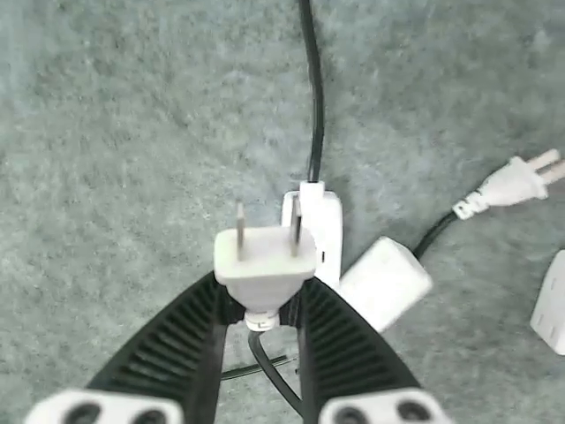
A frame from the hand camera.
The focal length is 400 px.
I'm trying to figure out if the boxy outlet socket @ (x=321, y=217) or the white plug @ (x=265, y=255) is closer to the camera. Which? Tell me briefly. That's the white plug.
How far back from the lens is pixel (x=116, y=284) in millimetres? Tell me briefly. Roughly 234 mm.
Guess how far pixel (x=548, y=325) is from the lens. Report lengths in millimetres. Tell me briefly. Pixel (x=548, y=325) sits about 216 mm away.
